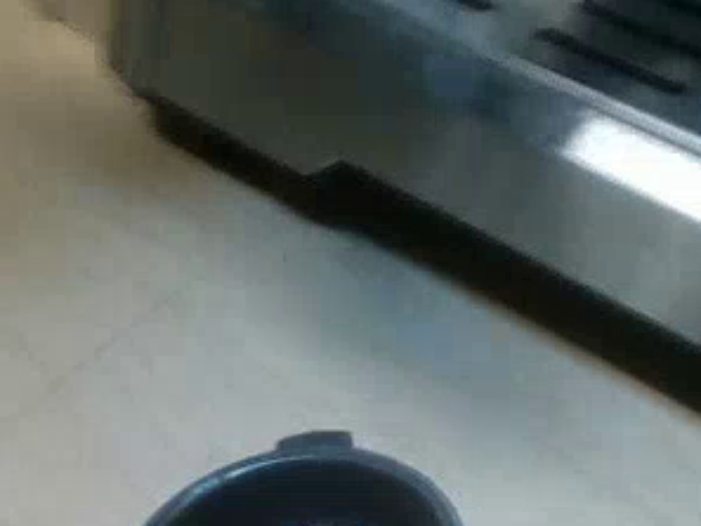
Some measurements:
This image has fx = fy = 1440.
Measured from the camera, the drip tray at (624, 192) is 290 millimetres away.
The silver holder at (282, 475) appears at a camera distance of 246 millimetres.
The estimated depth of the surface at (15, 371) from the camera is 317 millimetres.
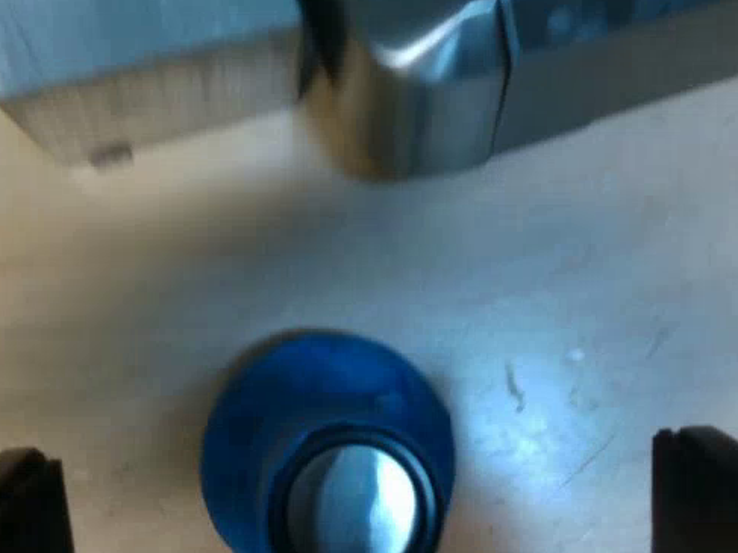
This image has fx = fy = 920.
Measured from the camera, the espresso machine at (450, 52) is 150 millimetres away.
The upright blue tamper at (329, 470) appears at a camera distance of 122 millimetres.
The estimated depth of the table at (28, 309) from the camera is 187 millimetres.
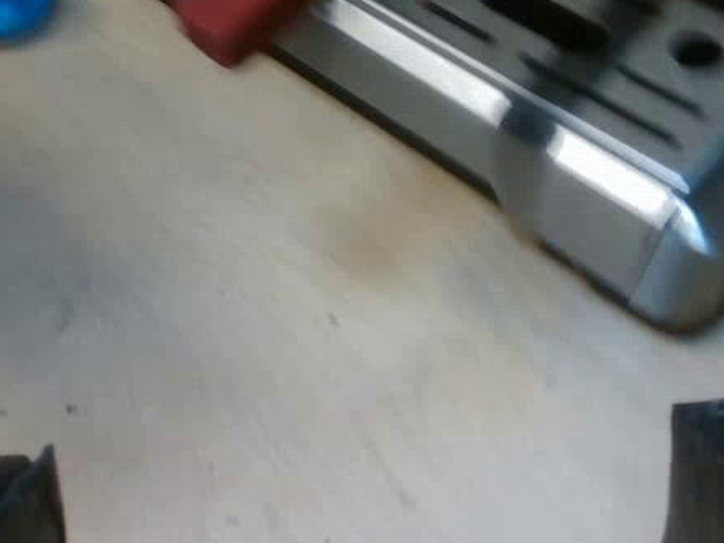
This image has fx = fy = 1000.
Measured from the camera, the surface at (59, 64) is 477 millimetres away.
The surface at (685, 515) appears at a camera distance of 103 millimetres.
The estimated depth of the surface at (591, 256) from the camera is 369 millimetres.
